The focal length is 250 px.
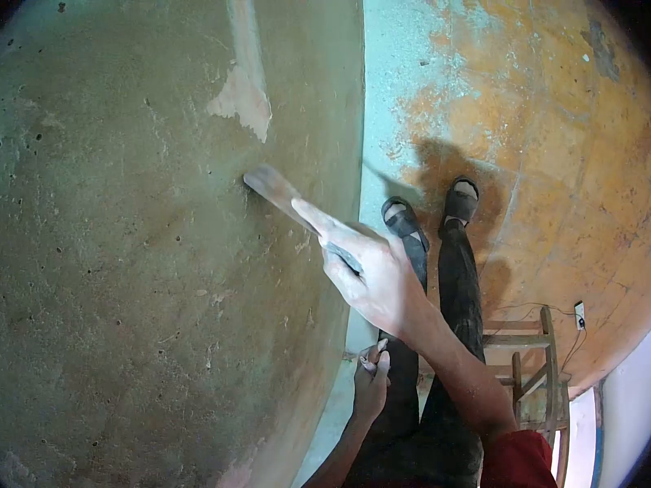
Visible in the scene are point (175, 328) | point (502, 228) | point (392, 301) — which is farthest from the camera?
point (502, 228)

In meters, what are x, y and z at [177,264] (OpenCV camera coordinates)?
(-0.099, 0.013, 0.146)

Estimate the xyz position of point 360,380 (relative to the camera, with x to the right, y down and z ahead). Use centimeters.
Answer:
(6.5, 23.8, 38.9)

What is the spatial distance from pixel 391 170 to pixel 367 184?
0.359 ft

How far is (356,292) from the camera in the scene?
223 millimetres

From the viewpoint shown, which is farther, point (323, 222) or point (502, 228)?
point (502, 228)

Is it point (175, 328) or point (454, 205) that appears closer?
point (175, 328)

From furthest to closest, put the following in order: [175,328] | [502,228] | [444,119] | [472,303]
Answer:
[502,228], [444,119], [472,303], [175,328]

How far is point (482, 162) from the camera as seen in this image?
0.702 meters

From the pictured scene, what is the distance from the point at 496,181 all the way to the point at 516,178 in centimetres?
8.9

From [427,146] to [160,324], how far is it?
0.856m

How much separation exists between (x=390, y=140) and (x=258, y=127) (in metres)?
0.676

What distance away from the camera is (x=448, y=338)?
22.5 cm

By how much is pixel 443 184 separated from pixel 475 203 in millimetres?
136

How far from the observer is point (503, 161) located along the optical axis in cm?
66.4

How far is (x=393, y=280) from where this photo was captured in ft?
0.688

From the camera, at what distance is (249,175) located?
20.5 centimetres

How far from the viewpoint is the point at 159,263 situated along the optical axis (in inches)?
5.08

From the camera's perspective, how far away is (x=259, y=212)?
0.805 ft

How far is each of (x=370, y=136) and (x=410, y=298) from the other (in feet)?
2.328

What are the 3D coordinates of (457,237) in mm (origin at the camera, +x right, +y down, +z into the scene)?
(434, -25, 736)

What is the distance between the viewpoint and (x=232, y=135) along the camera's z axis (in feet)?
0.579

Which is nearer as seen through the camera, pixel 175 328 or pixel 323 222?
pixel 175 328
